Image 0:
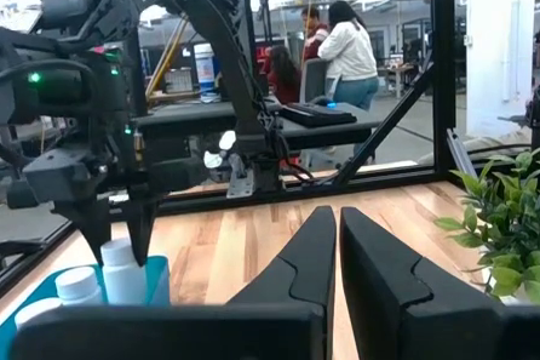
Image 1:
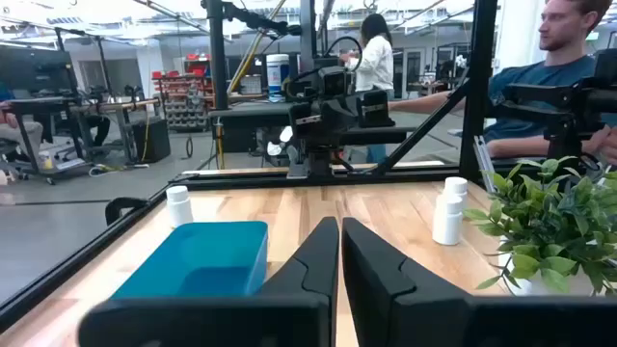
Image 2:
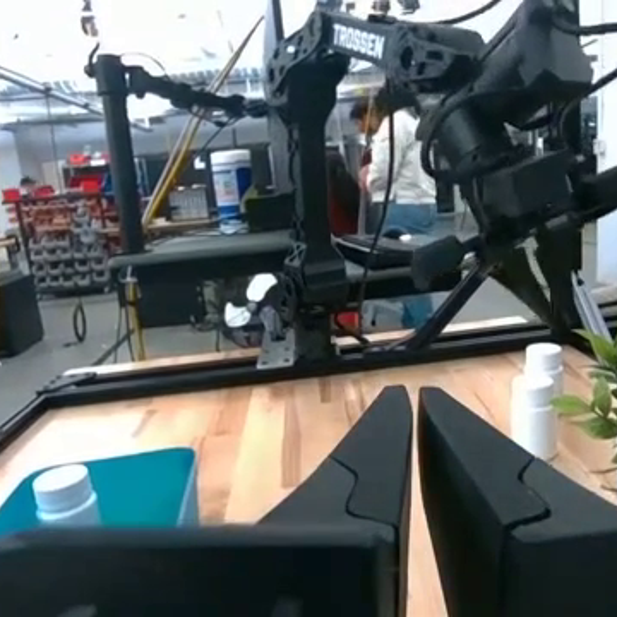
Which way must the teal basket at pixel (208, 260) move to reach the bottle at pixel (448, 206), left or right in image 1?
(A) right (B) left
A
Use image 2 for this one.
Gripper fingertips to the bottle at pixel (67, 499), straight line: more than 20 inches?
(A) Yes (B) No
B
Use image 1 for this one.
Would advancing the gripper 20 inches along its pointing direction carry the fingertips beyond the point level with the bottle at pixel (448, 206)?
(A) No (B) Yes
B
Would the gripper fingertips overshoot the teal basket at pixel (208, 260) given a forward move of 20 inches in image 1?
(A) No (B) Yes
B
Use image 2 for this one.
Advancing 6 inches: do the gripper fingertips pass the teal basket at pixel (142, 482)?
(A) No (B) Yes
A
